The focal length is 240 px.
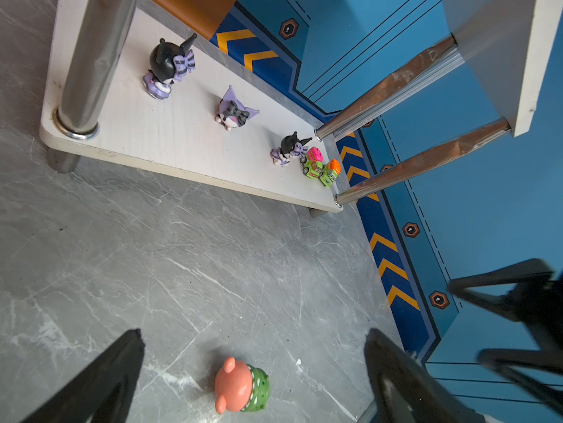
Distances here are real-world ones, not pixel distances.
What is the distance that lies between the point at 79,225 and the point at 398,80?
54.8 centimetres

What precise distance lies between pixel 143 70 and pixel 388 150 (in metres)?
0.81

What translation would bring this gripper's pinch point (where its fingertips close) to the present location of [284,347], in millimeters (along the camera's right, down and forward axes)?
(14, 139, 264)

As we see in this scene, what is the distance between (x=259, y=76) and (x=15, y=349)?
2.202ft

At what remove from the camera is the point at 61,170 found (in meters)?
0.20

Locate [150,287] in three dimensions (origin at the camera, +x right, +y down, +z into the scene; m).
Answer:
(-0.139, 0.075, 0.236)

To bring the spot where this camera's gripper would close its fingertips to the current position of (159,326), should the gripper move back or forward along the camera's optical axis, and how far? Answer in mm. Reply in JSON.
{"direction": "forward", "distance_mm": 137}

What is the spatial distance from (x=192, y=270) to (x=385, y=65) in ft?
2.59

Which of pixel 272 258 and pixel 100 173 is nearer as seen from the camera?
pixel 100 173

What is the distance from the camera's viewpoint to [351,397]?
44.5cm

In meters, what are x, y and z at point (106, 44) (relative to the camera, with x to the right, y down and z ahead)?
(-0.101, -0.089, 0.123)

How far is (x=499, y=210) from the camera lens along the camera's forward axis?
68.7cm

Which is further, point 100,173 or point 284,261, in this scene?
point 284,261

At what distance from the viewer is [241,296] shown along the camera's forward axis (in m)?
0.33

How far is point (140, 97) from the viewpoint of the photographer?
0.742 ft

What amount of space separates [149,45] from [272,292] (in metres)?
0.35

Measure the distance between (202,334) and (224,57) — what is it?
1.678 ft

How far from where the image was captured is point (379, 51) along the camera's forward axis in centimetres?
69.2

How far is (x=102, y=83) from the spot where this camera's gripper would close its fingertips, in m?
0.17

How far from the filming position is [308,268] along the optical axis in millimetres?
477

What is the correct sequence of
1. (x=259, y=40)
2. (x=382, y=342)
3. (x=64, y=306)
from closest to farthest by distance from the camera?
1. (x=382, y=342)
2. (x=64, y=306)
3. (x=259, y=40)

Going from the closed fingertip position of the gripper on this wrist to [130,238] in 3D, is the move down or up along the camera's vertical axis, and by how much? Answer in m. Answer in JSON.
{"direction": "up", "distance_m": 0.022}

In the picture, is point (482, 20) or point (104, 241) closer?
point (104, 241)

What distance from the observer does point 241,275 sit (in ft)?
1.11

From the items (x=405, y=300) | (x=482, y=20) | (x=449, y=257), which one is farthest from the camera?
(x=405, y=300)

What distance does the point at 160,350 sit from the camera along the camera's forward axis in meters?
0.23

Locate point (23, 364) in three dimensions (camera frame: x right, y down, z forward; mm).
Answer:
(-187, 104, 152)
